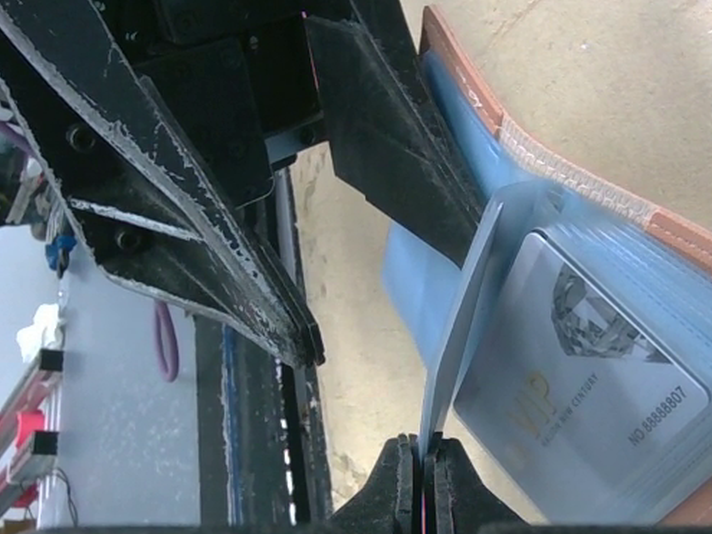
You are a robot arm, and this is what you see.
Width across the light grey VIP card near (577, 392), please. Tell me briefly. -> 51 mm or so.
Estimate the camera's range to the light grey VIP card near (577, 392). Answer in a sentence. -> It's about 148 mm away.
